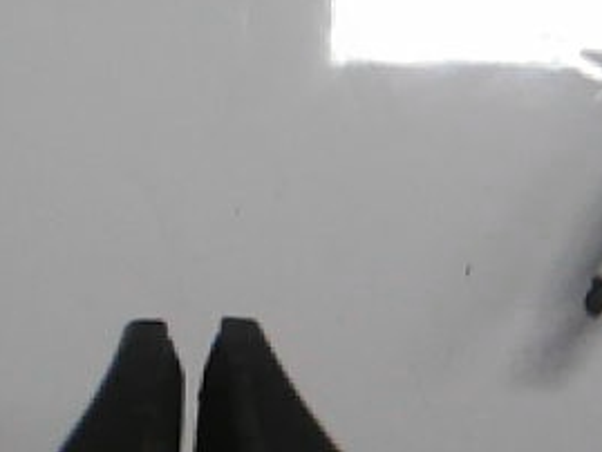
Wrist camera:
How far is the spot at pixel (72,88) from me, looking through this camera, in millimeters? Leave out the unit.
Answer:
281
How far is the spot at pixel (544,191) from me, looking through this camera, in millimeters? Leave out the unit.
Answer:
281
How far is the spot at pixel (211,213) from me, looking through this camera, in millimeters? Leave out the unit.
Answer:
273
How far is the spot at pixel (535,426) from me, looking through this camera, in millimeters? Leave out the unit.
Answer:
264
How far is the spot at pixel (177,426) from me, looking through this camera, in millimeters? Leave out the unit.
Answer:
93
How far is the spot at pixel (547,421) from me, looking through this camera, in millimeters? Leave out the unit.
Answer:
264
